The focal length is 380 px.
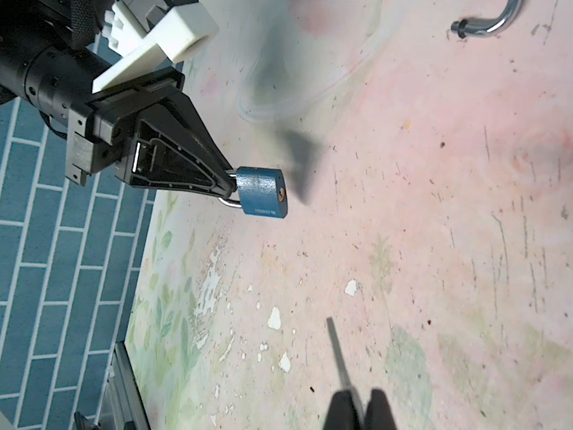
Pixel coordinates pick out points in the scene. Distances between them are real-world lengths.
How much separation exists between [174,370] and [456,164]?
0.45 meters

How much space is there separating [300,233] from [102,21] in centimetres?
20.0

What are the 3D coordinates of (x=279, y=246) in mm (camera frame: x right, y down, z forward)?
(-3, 26, 340)

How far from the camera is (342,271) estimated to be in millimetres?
262

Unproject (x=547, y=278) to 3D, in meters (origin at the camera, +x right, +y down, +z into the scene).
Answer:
(0.111, 0.025, 0.146)

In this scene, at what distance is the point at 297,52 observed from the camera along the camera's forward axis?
0.36 meters

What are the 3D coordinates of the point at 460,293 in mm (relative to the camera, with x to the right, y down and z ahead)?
(88, 37, 181)

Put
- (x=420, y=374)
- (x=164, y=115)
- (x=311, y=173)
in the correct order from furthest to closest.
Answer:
1. (x=311, y=173)
2. (x=164, y=115)
3. (x=420, y=374)

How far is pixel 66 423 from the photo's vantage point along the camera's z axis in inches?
32.18

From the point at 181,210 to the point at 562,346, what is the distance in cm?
52.3

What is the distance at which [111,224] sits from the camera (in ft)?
2.54

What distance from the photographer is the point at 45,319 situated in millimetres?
762

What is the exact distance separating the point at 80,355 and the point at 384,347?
2.431 feet

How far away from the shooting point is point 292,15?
378 mm

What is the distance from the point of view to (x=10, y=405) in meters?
0.77

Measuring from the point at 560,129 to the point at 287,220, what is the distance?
224mm

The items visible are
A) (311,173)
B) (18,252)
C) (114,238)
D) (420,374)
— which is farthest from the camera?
(114,238)

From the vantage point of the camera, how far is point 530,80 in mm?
160

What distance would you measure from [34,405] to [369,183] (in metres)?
0.80

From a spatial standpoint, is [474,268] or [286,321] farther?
[286,321]

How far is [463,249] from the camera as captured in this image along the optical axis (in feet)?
0.60

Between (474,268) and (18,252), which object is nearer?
(474,268)

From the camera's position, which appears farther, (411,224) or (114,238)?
(114,238)
